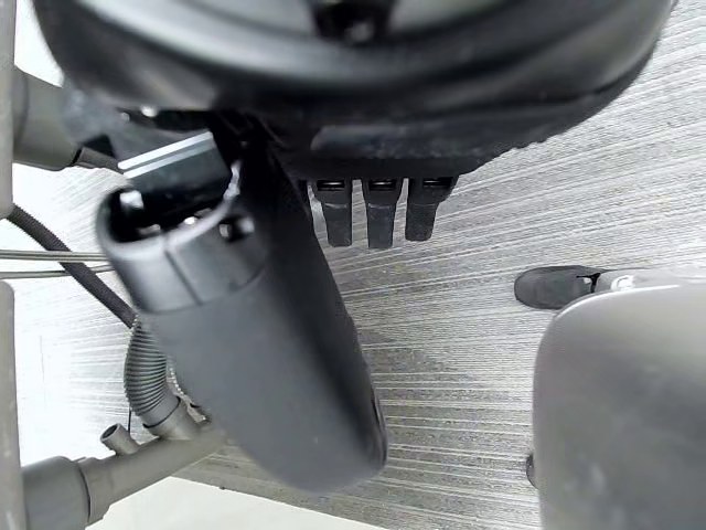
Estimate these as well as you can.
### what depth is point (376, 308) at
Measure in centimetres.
66 cm.

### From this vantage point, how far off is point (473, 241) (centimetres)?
58 cm.

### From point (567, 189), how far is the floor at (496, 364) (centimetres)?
30 cm.

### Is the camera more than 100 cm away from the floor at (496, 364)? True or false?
False.

